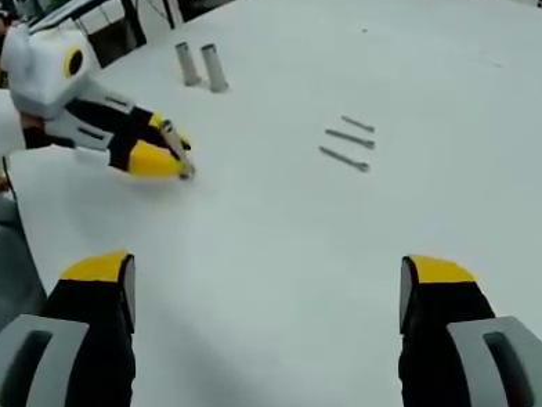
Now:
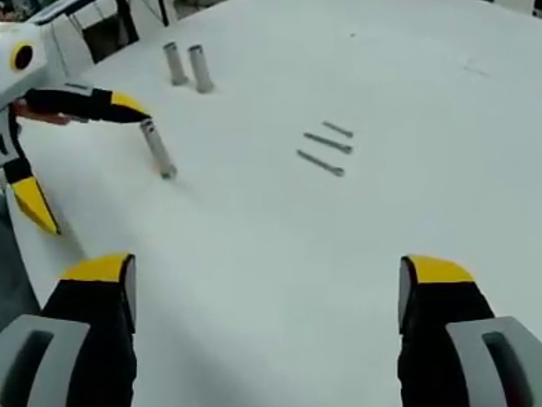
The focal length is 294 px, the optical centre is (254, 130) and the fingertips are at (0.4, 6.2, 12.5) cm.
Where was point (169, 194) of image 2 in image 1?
[187, 195]
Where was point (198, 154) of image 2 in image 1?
[216, 153]
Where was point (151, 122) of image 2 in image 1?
[169, 123]
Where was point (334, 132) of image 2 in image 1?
[355, 127]
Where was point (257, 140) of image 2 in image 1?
[276, 138]
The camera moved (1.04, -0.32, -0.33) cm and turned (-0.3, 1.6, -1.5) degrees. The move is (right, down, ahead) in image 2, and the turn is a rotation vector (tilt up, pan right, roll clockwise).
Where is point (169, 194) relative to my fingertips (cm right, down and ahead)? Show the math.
Match in image 1: (187, 195)
Lens distortion: small
Corrected for the turn = (187, 195) rotated by (0.3, -1.6, 1.5) degrees = (177, 192)
Shift in x = 177 - 169 = 8 px, too small to triangulate
Estimated depth ≈ 26.4 cm
Right of the camera ≈ -8.1 cm
Down from the camera ≈ 6.0 cm
From the fingertips = (right, down, depth) - fingertips = (-8.1, 6.0, 26.4) - (0.4, 6.2, 12.5) = (-8.5, -0.2, 13.9) cm
Between the fingers? no
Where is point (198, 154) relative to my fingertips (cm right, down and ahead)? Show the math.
Match in image 1: (216, 153)
Lens distortion: small
Corrected for the turn = (216, 153) rotated by (0.3, -1.6, 1.5) degrees = (207, 150)
Shift in x = 207 - 198 = 9 px, too small to triangulate
Estimated depth ≈ 30.3 cm
Right of the camera = (x - centre x) * depth / focal length = (198 - 254) * 30.3 / 294 = -5.8 cm
Down from the camera = (y - centre y) * depth / focal length = (154 - 130) * 30.3 / 294 = 2.5 cm
From the fingertips = (right, down, depth) - fingertips = (-5.8, 2.5, 30.3) - (0.4, 6.2, 12.5) = (-6.2, -3.7, 17.8) cm
Between the fingers? no
